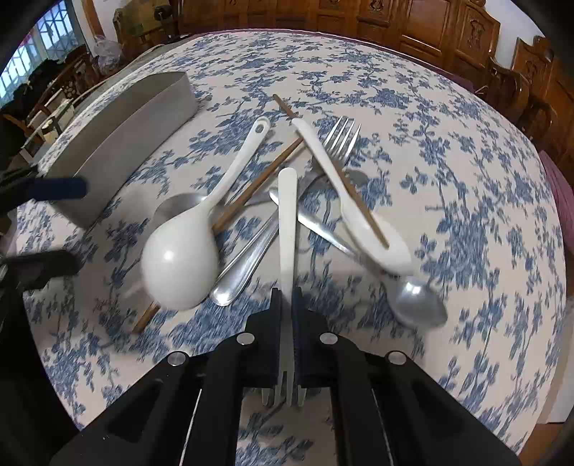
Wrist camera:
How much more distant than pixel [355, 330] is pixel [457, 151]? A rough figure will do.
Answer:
61 millimeters.
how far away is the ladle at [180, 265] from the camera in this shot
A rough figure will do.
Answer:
116 millimeters.
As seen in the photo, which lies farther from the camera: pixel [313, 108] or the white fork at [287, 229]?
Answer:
Pixel [313, 108].
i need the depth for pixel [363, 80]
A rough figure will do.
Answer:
243 millimeters.
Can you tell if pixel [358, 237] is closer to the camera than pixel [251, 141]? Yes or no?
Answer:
Yes.
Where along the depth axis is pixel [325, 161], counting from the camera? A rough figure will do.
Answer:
164 millimeters.
